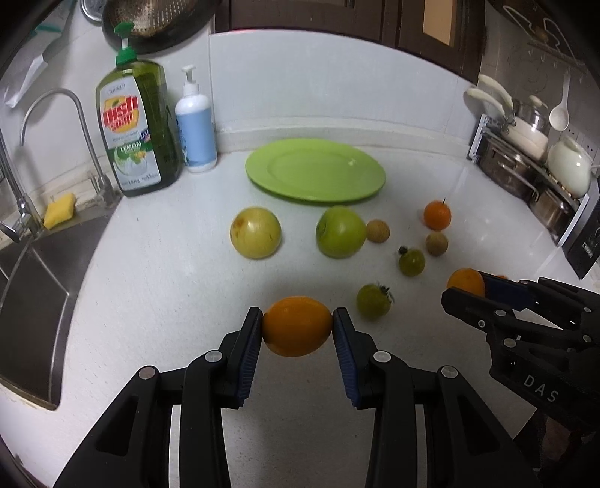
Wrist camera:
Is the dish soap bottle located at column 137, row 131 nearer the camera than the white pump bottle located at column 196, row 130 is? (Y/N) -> Y
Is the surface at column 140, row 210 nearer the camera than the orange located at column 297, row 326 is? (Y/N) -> N
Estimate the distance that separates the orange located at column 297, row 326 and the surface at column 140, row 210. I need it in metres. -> approximately 0.318 metres
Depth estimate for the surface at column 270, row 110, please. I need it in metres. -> approximately 0.386 metres
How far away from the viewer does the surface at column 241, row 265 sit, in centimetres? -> approximately 22.4 centimetres
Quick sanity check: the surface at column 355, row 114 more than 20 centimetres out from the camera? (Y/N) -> Y
